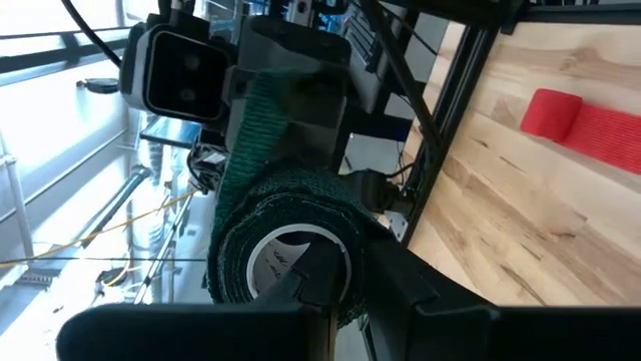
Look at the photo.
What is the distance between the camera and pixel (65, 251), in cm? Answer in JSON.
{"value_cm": 316.8}

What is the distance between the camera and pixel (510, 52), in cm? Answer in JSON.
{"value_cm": 50.1}

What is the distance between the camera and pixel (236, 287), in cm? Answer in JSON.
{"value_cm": 10.2}

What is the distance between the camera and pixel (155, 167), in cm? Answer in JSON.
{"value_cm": 457.1}

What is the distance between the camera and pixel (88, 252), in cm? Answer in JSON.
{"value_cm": 342.8}

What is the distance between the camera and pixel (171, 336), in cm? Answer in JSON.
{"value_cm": 3.5}

